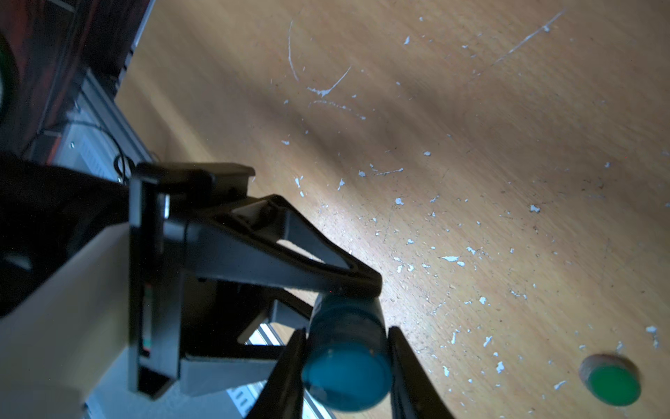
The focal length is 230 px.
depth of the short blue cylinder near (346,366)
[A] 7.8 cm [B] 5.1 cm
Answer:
A
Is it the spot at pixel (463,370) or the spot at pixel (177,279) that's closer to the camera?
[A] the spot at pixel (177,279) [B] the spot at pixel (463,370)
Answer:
A
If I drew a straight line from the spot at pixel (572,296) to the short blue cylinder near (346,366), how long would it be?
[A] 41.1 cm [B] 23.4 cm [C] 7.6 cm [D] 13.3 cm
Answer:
B
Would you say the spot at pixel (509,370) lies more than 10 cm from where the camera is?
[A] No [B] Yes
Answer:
B
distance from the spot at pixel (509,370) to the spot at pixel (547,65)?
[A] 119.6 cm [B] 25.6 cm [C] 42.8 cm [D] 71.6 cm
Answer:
B
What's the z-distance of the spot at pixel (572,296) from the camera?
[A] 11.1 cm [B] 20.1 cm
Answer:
B
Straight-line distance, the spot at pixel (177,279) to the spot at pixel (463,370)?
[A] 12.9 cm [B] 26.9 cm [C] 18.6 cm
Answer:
B
